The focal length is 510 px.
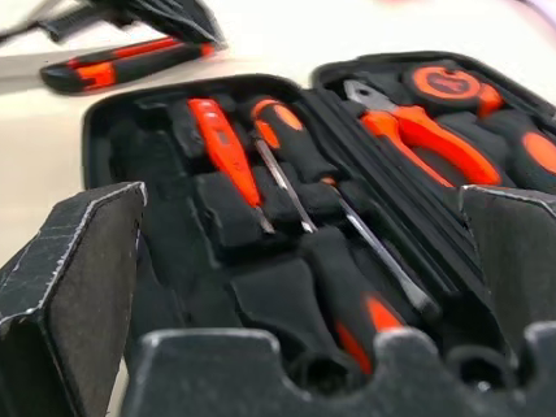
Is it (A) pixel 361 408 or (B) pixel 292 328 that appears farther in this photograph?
(B) pixel 292 328

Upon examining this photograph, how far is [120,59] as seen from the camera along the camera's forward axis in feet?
1.253

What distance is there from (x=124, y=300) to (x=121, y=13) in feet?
0.972

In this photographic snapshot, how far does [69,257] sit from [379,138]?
250 mm

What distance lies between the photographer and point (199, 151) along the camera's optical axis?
0.959 feet

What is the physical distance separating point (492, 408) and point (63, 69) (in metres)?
0.381

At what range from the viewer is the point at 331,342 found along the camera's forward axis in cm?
19.6

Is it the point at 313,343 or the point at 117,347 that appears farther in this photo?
the point at 313,343

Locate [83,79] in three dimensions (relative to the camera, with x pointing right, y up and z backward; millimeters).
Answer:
(-140, 93, -361)

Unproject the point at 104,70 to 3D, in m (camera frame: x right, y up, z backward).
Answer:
(-0.128, 0.102, -0.370)

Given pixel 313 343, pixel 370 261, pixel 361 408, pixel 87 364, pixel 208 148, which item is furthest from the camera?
pixel 208 148

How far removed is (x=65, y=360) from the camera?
0.062 m

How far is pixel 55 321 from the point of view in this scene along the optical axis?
60 mm

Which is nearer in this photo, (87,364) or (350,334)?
(87,364)

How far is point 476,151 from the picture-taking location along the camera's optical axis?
0.954 ft

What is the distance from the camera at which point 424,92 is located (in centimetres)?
34.1

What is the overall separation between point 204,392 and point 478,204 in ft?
0.226

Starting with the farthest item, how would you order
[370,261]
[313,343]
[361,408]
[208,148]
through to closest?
[208,148] → [370,261] → [313,343] → [361,408]

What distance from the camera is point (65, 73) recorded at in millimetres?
360

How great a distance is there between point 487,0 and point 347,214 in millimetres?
441

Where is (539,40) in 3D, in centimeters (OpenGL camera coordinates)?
(25.2, 16.2, -48.7)

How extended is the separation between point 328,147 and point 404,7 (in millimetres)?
331

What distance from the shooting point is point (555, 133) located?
0.319m
